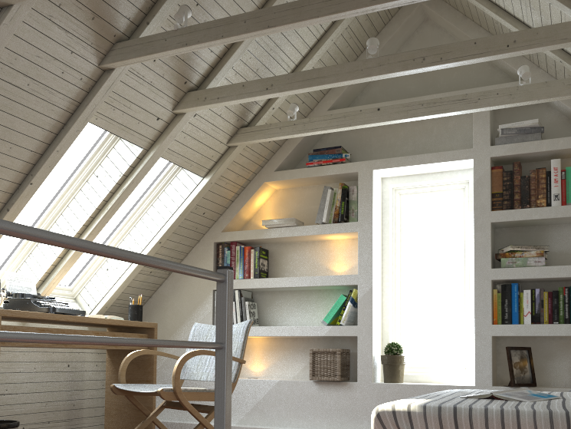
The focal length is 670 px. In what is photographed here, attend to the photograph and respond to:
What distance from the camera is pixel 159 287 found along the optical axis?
4785mm

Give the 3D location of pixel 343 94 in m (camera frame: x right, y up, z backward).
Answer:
(0.37, 0.76, -4.54)

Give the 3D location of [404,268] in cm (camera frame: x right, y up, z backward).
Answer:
(78, -36, -449)

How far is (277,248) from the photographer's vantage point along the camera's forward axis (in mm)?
4709

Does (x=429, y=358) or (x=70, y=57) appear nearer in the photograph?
(x=70, y=57)

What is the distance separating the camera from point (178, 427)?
14.5 ft

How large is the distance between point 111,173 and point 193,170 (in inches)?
22.1

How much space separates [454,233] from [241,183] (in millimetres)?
1430

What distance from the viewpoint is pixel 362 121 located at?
384 centimetres

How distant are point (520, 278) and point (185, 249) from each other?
2.18m

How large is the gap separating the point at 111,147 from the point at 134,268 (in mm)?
912

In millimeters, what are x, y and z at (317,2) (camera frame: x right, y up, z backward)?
(118, 787, -2694)

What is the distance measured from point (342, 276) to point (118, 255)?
10.1 feet

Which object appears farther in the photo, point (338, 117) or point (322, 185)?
point (322, 185)

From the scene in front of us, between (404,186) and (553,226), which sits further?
(404,186)

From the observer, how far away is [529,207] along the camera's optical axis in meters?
3.95

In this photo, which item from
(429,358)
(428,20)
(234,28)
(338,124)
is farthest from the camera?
(428,20)

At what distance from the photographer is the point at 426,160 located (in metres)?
4.20

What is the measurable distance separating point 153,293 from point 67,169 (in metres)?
1.35

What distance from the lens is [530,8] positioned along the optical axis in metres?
3.42

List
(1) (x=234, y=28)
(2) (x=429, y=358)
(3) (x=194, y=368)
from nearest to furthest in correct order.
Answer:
(1) (x=234, y=28)
(3) (x=194, y=368)
(2) (x=429, y=358)

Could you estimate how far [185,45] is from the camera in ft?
9.55

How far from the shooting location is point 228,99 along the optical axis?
3.49 metres
